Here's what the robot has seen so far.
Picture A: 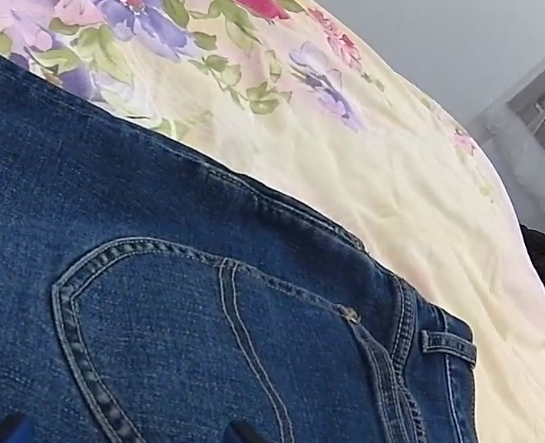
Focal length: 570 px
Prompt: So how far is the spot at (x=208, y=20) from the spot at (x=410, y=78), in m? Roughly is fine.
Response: Approximately 1.58m.

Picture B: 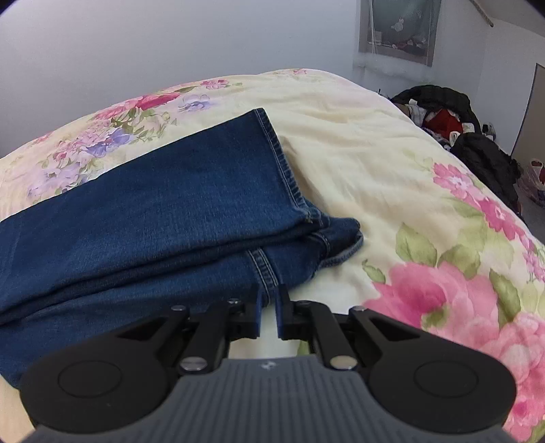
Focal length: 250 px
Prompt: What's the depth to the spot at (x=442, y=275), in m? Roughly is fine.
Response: About 0.18m from the camera.

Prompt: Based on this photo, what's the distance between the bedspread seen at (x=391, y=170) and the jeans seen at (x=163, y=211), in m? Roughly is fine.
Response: That's roughly 0.25m.

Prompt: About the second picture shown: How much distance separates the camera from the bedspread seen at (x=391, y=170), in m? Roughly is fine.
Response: Close to 0.27m.

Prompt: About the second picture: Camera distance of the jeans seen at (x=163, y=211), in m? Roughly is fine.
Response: 0.22m, roughly.

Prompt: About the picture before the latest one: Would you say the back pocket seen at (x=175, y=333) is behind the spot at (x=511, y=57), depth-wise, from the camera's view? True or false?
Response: False.

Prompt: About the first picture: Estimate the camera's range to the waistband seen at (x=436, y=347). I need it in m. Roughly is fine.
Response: It's roughly 0.33m from the lens.

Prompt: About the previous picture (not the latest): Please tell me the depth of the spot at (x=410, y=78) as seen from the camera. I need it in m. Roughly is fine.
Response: About 1.90m.

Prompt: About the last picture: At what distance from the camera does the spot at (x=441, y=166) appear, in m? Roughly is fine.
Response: The camera is 0.26m from the spot at (x=441, y=166).

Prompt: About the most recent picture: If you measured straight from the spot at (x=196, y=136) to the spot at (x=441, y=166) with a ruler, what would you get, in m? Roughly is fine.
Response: Straight line: 0.31m.

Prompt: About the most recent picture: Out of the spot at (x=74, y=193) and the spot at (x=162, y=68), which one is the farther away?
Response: The more distant is the spot at (x=162, y=68).

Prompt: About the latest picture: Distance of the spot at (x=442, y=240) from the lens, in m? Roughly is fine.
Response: Looks like 0.20m.

